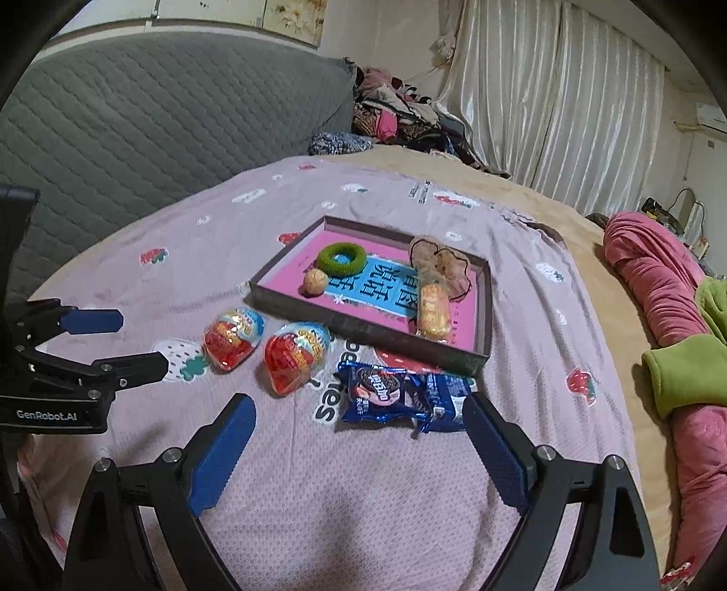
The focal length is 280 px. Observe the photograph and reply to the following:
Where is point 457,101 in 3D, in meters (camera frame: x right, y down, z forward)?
(0.851, -1.905, 1.793)

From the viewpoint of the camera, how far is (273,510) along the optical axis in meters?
0.17

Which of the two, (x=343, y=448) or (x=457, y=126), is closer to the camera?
(x=343, y=448)

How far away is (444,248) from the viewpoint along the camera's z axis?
0.39 metres

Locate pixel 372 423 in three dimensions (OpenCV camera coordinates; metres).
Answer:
(0.010, 0.094, 0.238)

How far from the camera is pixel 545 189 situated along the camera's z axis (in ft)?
6.52

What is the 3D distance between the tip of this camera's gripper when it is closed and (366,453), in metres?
0.11

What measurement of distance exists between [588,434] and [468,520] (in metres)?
0.19

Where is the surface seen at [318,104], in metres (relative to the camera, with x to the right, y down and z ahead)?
(-0.211, -1.057, 1.074)

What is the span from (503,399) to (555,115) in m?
2.72

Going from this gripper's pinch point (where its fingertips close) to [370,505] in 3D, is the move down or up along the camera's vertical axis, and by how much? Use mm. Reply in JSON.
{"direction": "down", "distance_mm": 107}

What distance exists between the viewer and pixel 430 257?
1.292ft

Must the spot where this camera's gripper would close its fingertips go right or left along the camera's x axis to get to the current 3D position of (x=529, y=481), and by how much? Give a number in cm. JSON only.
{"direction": "right", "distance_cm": 4.6}

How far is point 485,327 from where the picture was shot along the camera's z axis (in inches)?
13.28

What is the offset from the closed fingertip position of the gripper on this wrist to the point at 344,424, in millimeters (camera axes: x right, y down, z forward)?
(-16, 58, 106)

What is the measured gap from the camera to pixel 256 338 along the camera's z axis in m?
0.28

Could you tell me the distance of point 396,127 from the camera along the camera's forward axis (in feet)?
4.96

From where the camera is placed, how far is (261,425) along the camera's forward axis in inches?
8.83

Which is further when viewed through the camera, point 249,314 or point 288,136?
point 288,136

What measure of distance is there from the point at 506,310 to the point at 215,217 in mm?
573

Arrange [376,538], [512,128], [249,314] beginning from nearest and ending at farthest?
[376,538] → [249,314] → [512,128]

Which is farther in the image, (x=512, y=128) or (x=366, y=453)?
(x=512, y=128)

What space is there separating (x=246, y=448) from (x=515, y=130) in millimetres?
2780

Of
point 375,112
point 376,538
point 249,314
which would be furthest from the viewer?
point 375,112

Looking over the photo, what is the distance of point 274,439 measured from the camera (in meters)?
0.21

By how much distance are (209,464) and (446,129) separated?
93.56 inches

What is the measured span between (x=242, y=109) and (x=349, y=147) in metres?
0.59
